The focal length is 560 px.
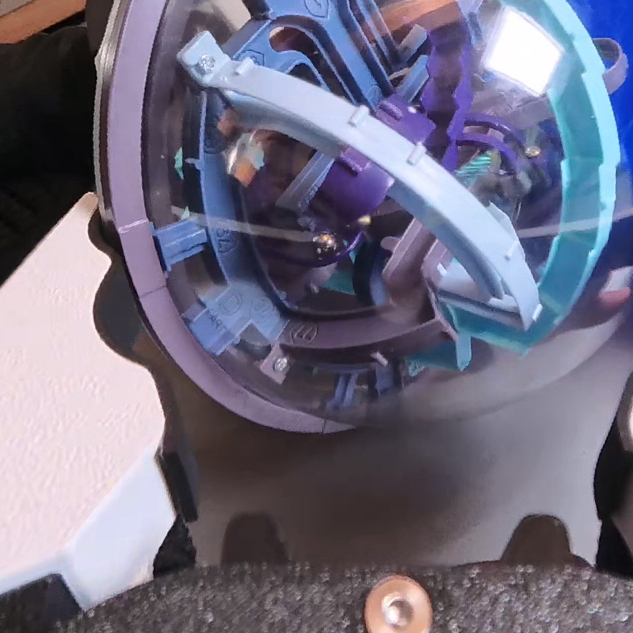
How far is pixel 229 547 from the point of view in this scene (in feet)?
0.68

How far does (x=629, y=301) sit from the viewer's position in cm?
11.9

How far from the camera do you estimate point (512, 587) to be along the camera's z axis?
5.4 centimetres

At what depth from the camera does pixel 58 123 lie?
1.244ft

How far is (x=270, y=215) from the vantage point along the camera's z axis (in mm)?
112

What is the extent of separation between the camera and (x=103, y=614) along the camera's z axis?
0.06m

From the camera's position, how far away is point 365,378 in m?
0.12
